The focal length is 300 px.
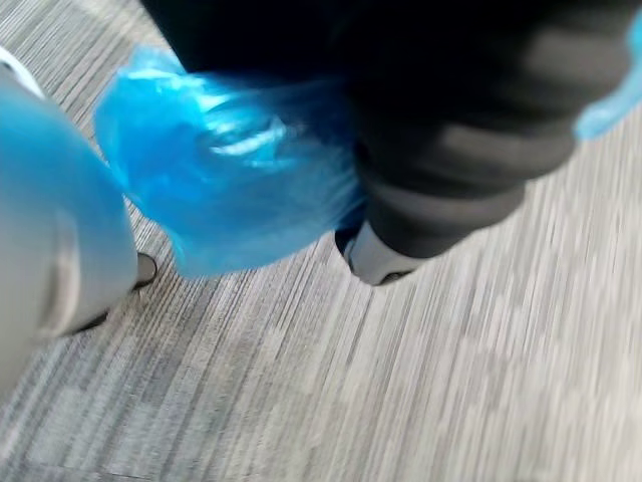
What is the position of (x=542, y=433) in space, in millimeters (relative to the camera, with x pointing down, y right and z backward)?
(667, 776, -1112)

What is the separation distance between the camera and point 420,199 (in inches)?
2.38

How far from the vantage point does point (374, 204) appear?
0.067 meters

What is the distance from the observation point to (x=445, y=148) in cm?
5.1

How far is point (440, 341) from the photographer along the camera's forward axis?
33.78 inches

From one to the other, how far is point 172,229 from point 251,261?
24 millimetres

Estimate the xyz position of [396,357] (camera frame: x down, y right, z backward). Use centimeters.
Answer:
(27.1, 16.9, -76.9)

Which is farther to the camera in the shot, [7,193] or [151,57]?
[7,193]

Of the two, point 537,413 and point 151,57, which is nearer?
point 151,57

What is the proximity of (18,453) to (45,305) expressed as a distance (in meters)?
0.468

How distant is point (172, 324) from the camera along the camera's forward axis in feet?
1.685

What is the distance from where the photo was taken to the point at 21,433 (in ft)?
1.348

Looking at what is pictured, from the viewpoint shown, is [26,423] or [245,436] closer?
[26,423]

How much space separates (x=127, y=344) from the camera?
481 millimetres

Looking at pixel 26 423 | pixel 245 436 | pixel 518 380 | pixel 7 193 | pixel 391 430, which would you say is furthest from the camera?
pixel 518 380

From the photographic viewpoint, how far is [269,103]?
0.221 feet

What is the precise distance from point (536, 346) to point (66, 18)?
151.9 centimetres

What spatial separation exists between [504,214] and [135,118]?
0.286ft

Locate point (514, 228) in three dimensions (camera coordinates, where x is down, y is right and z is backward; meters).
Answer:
(-0.079, 0.661, -1.095)

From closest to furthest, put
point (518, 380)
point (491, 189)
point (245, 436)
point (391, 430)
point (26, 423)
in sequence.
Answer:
point (491, 189), point (26, 423), point (245, 436), point (391, 430), point (518, 380)

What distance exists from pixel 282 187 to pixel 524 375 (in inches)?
50.86

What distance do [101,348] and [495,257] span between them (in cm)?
106.5

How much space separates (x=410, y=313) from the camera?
80.4 cm
